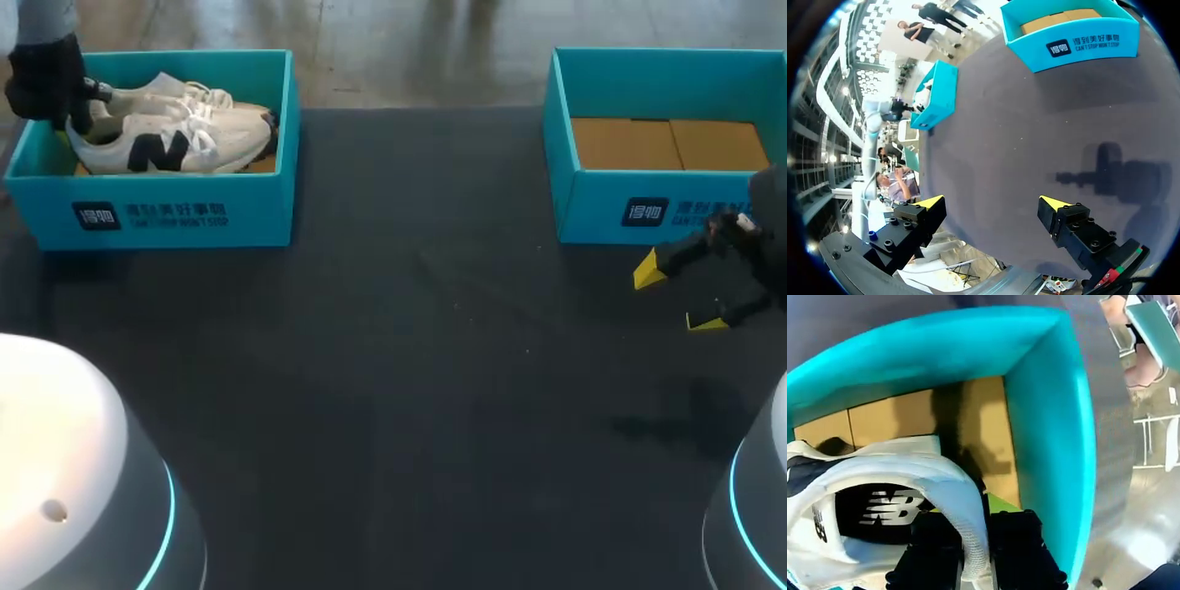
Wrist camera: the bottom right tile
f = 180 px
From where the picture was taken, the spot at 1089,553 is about 281 mm away.
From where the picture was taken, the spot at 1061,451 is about 110 mm away.
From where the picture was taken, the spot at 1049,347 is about 93 mm away.
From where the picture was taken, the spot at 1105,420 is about 241 mm away.
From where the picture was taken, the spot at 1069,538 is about 110 mm away.
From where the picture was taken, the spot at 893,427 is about 195 mm away.
